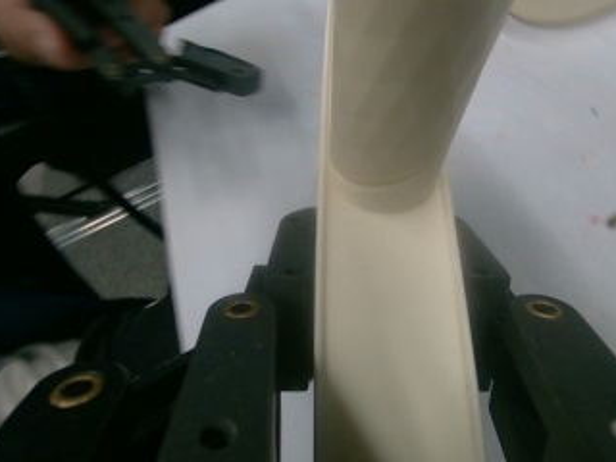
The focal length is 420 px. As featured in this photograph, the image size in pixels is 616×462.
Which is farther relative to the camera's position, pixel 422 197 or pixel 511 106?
pixel 511 106

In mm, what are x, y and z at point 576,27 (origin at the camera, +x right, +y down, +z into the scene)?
(151, -114, 224)

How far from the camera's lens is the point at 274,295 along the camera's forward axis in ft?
0.26

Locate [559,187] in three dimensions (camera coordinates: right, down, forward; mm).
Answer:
(109, -19, 174)

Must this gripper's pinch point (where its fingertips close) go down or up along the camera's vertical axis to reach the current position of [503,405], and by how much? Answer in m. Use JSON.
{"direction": "down", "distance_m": 0.021}

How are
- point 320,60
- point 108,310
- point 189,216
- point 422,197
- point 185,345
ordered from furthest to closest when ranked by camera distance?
1. point 108,310
2. point 320,60
3. point 189,216
4. point 185,345
5. point 422,197

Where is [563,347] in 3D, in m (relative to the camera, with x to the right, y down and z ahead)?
(0.039, 0.018, 0.060)

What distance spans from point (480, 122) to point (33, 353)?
0.981ft

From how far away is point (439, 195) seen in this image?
0.09 m

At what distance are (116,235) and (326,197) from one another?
127.6 centimetres

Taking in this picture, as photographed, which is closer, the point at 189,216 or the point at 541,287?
the point at 541,287

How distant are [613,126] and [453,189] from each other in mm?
78

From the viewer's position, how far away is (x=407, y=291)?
7.7 centimetres

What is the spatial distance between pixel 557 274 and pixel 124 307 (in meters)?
0.29

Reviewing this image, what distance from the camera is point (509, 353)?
0.07m

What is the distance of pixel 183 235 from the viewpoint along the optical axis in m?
0.23

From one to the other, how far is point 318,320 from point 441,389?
0.94 inches

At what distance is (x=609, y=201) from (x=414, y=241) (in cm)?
13.1

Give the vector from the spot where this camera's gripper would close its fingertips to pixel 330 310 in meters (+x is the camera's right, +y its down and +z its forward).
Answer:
(-0.012, 0.006, -0.035)

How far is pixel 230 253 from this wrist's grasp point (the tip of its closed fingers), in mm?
115

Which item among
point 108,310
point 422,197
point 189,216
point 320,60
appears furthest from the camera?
point 108,310

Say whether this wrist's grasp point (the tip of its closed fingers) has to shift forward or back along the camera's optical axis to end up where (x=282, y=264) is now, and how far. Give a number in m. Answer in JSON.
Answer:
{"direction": "back", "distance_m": 0.027}

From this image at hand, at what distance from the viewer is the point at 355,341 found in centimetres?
7.3

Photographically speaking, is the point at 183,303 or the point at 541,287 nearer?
the point at 541,287

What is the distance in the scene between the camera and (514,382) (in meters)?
0.07

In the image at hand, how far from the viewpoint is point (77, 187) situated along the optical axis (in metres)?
1.38

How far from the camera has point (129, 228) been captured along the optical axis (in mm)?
1239
